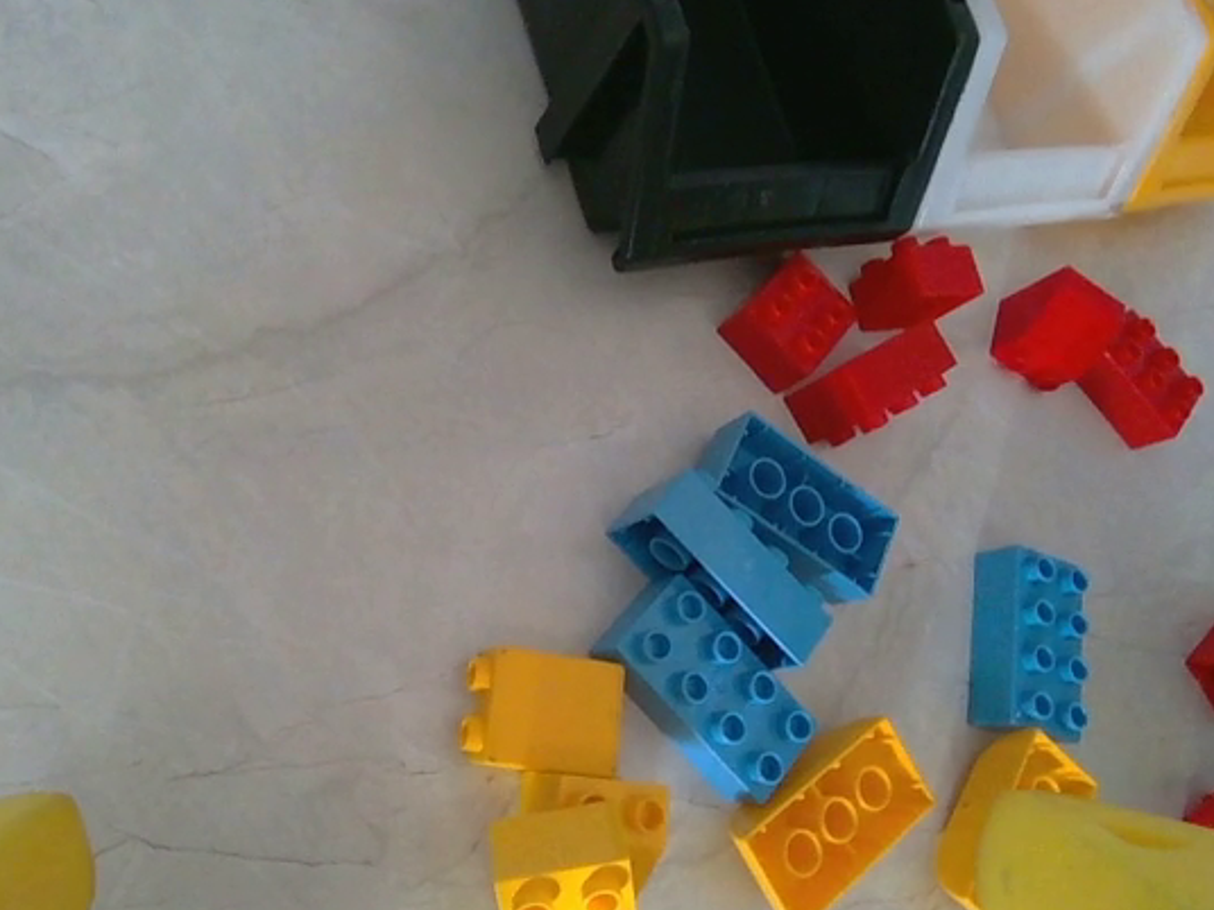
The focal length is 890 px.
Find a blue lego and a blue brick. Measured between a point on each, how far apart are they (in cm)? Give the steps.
Blue lego: pixel (827, 524), depth: about 28.2 cm
Blue brick: pixel (691, 675), depth: about 25.0 cm
Difference across the image: about 6.5 cm
Depth difference = 28.2 - 25.0 = 3.2 cm
Total distance = sqrt(difference across the image^2 + depth difference^2) = sqrt(6.5^2 + 3.2^2) = 7.2 cm
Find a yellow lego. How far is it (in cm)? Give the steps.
Position in the image: (852, 793)
Edge pixels: (791, 774), (873, 864)
Span in pixels = sqrt((873 - 791)^2 + (864 - 774)^2) = 122 px
Real span: about 3.6 cm
Distance from the camera = focal length * real span / span in pixels = 890 * 3.6 / 122 = 26.3 cm
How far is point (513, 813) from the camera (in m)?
0.247
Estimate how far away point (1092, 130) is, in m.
0.354
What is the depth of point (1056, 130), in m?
0.366
